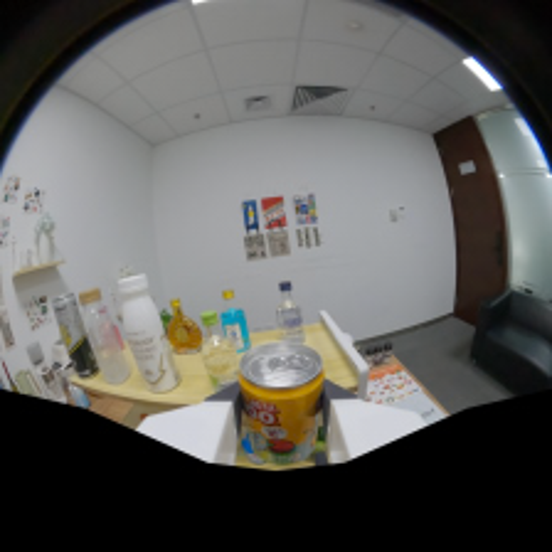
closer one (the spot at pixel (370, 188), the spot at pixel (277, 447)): spot at pixel (277, 447)
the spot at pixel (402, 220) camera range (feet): 6.5
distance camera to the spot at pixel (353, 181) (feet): 6.3
